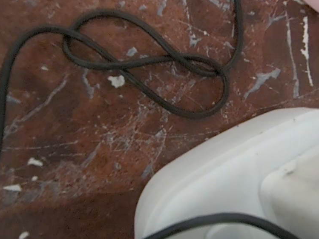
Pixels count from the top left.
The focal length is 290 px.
- Would you say the point at column 270, row 26 is behind the point at column 156, row 234, depth-wise, from the camera's view?
Options: No | Yes
- Yes
- Give the depth of the white socket at pixel column 179, row 184 relative to the camera.
Options: 9.5 cm | 6.5 cm
- 9.5 cm
- So how far away from us is the point at column 28, row 61 in this picture?
Options: 11.4 cm | 4.1 cm | 5.7 cm | 8.1 cm
- 11.4 cm
